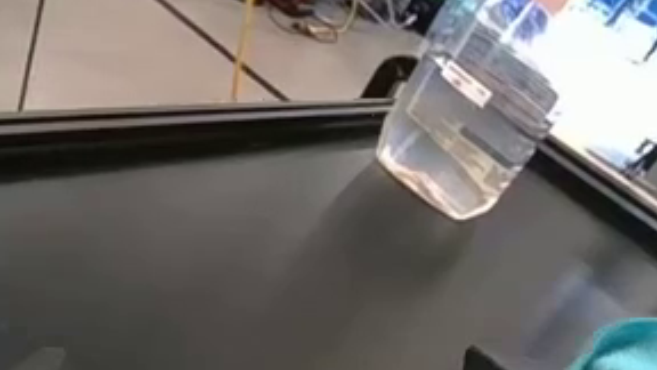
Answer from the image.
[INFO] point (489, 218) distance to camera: 0.6 metres
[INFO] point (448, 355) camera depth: 0.4 metres
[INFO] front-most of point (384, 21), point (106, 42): point (106, 42)
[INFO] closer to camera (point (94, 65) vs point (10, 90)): point (10, 90)
